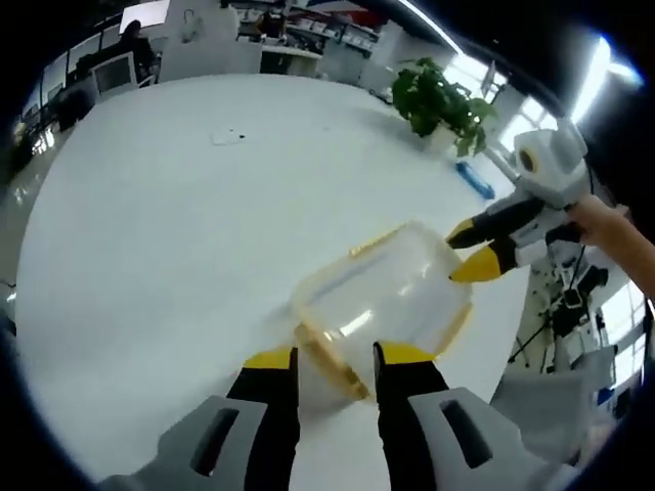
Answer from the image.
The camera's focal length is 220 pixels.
Would you say pixel <392, 161> or pixel <350, 238> is farther from the camera?
Pixel <392, 161>
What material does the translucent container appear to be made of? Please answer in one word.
Plastic.
What's the distance from my viewpoint to the leafy green potted plant near <442, 100>? Roughly is fine.
Roughly 45 cm
Depth to the big white round table near <174, 235>, please. Roughly is fine.
Roughly 19 cm
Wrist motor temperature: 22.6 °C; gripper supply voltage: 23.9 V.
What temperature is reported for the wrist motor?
The wrist motor temperature is reported as 22.6 °C.
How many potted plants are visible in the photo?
One potted plant.
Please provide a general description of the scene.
A robotic gripper with yellow-tipped fingers is positioned over a white surface, close to a translucent container with yellow edge pieces. A second yellow-tipped gripper reaches in from the right, near a green plant. The background shows an indoor workspace with bright overhead lights and windows.
